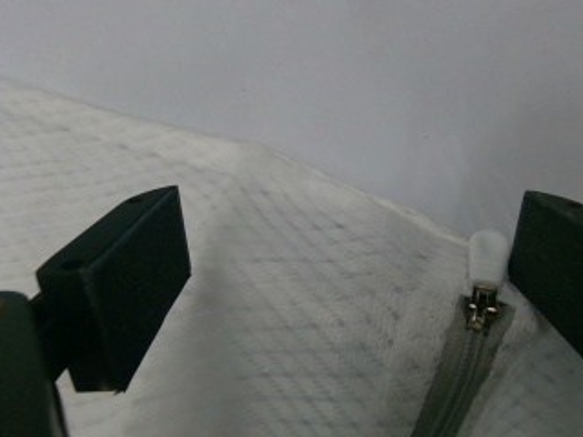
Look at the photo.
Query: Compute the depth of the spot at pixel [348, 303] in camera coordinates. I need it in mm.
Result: 132
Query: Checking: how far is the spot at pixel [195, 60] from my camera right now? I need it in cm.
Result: 17.4
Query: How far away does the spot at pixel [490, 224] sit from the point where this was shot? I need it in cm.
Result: 13.9
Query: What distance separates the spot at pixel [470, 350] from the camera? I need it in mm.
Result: 102
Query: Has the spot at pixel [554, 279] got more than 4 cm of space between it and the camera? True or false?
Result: True.
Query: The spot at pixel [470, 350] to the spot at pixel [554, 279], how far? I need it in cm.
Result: 3.1
